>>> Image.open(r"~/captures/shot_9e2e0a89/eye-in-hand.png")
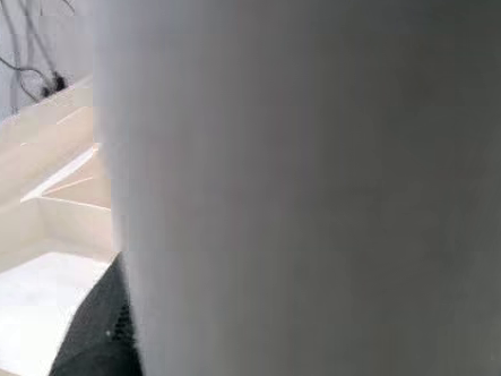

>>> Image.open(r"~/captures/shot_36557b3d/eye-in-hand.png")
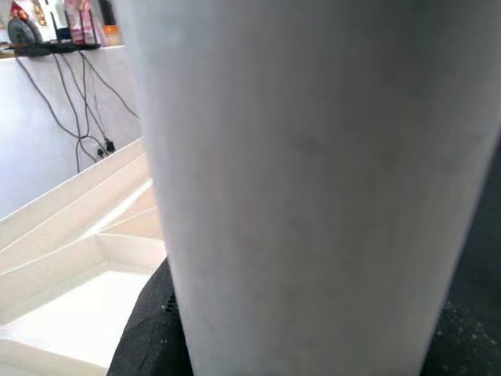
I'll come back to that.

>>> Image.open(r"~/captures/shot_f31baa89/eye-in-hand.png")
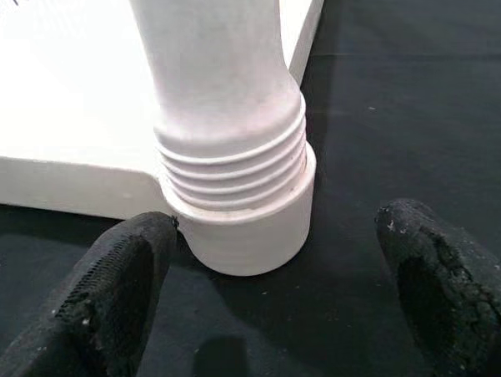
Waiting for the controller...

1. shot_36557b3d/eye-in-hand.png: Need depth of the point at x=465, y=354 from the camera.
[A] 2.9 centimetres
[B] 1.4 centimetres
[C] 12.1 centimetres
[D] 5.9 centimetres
[D] 5.9 centimetres
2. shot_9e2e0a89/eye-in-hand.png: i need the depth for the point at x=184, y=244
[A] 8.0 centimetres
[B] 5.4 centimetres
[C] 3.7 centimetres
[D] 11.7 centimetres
[B] 5.4 centimetres
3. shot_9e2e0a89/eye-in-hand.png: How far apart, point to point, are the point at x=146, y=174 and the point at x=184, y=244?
0.9 centimetres
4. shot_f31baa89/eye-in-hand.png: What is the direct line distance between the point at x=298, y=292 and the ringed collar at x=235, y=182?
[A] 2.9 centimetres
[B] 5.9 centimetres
[B] 5.9 centimetres
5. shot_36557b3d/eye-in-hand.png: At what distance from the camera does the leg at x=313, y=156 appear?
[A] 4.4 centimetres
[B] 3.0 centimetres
[A] 4.4 centimetres
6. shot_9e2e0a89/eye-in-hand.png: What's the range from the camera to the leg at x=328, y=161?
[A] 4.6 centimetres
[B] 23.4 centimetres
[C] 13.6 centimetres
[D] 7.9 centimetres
[A] 4.6 centimetres
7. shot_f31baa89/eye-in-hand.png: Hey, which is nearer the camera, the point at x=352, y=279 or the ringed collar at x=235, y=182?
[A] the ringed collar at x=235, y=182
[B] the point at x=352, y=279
[A] the ringed collar at x=235, y=182
